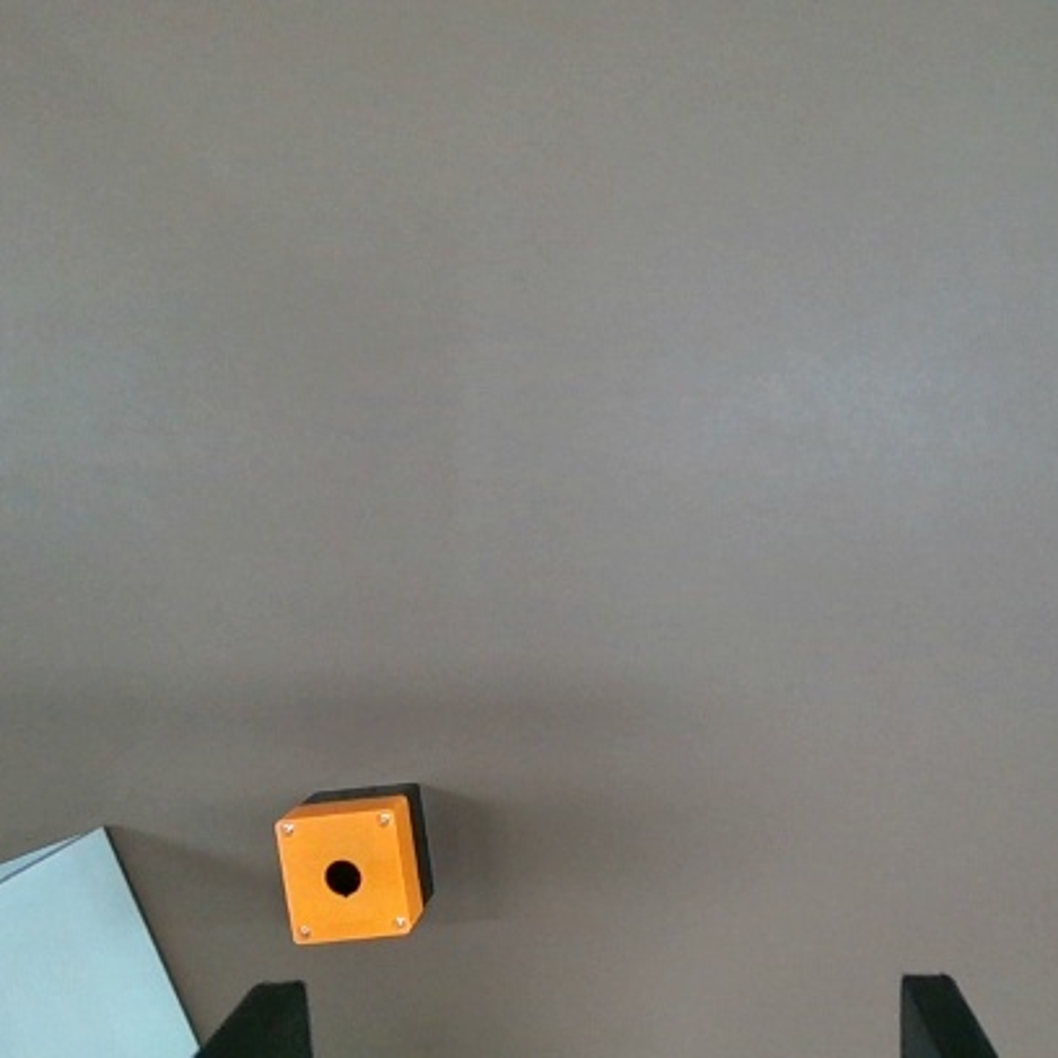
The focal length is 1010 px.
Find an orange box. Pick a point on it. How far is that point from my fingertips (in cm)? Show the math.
Where the fingertips would meet: pixel (606, 991), depth ≈ 16.4 cm
Orange box: pixel (351, 844), depth ≈ 59.2 cm
Forward = object depth - fingertip depth = 59.2 - 16.4 = 42.8 cm
Right of the fingertips ≈ -17.9 cm
Down from the fingertips ≈ 6.9 cm
Total distance = √(forward² + right² + down²) = √(42.8² + (-17.9)² + 6.9²) = 46.9 cm
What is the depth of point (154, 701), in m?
0.65
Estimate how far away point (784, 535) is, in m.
0.63
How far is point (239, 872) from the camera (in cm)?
65.8
